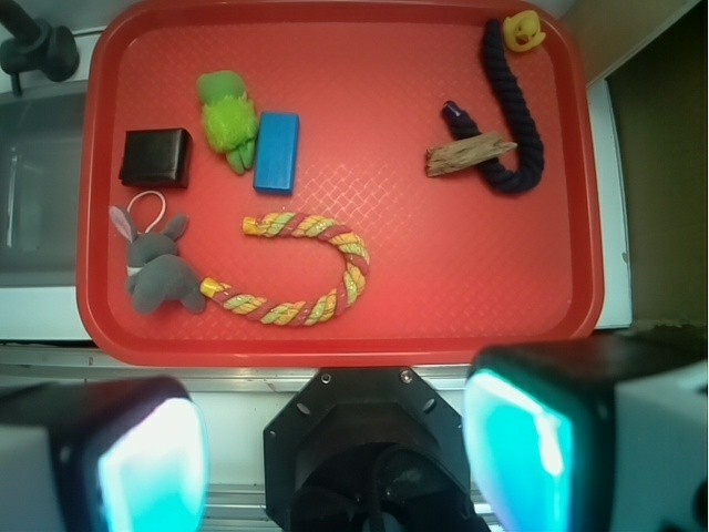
Has the grey bunny seen at <158, 273> got more than 0.48 m of space between it and the camera? (yes/no) no
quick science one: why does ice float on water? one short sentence Ice is less dense than liquid water.
What is the distance between the point at <667, 330> and the green plush turtle seen at <226, 116>, measured point to point (m)? 0.369
Please tell me the depth of the point at <530, 153> as seen from the camera. Give it in m. 0.282
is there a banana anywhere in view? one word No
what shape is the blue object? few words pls Rectangular block
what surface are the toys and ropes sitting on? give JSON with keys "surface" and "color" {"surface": "tray", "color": "red"}
Camera-to-black box seen at <154, 156> range (m)? 0.261
